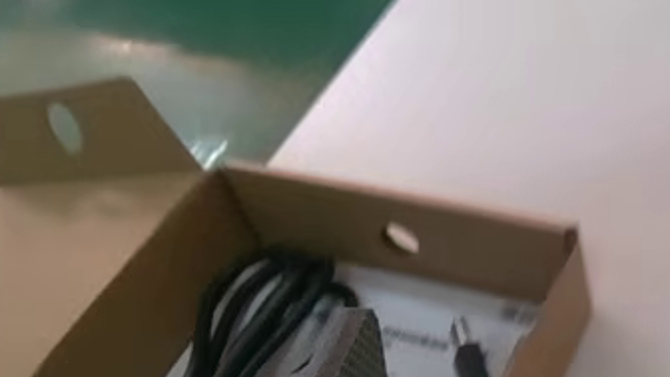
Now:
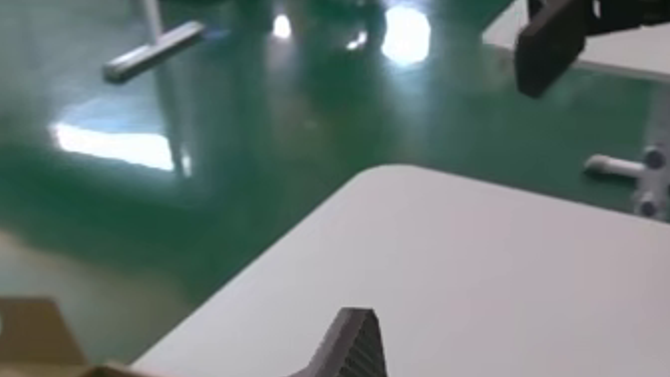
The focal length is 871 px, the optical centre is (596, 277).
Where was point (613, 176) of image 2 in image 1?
out of view
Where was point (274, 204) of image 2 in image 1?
out of view
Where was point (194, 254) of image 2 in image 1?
[339, 29]
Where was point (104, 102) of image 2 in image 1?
out of view
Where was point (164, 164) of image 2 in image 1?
out of view
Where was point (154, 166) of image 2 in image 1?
out of view
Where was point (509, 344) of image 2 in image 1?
out of view
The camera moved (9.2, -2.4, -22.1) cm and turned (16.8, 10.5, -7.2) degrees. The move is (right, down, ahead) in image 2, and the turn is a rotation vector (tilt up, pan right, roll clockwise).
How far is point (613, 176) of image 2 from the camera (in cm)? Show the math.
In image 1: out of view, so can't triangulate
Depth ≈ 264.0 cm
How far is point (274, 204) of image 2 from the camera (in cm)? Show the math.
In image 1: out of view, so can't triangulate
Depth ≈ 233.5 cm
